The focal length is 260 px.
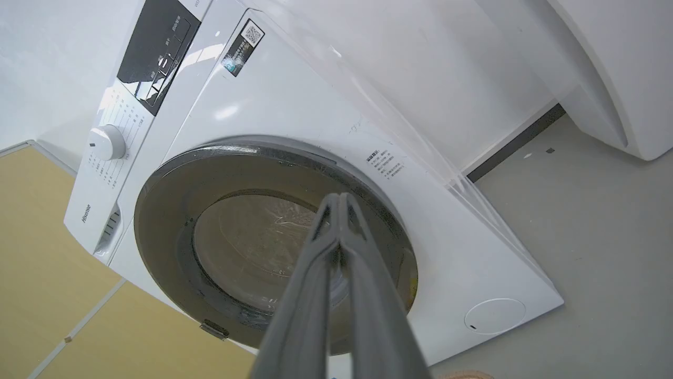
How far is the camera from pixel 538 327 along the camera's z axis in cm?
49.8

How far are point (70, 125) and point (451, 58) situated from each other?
139.9 cm

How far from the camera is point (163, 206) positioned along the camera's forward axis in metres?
0.411

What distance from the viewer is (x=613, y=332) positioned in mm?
402

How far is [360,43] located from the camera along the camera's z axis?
73.1 centimetres

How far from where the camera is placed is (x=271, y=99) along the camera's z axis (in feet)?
1.116

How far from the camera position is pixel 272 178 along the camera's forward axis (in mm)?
363

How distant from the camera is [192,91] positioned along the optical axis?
1.161 ft

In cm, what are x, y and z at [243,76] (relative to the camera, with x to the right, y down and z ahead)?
(-11.8, -14.2, 33.3)

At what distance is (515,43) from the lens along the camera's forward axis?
55.9 centimetres

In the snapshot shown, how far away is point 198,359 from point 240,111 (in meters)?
1.118

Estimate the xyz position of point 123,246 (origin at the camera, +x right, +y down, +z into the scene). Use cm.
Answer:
(-44.4, 12.6, 53.1)

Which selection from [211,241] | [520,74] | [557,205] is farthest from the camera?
[520,74]

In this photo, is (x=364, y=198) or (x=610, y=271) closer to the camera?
(x=364, y=198)

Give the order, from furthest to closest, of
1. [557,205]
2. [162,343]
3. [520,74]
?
[162,343] → [520,74] → [557,205]

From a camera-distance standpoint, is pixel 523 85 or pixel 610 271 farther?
pixel 523 85

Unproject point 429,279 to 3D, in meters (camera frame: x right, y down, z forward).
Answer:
(0.170, 0.166, 0.461)

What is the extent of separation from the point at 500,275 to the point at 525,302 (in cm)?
9.8

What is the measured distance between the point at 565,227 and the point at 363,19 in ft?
2.371

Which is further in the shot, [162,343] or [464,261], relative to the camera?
[162,343]

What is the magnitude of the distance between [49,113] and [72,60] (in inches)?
11.27

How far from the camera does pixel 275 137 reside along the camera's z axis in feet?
1.191

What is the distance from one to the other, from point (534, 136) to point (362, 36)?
2.059 feet
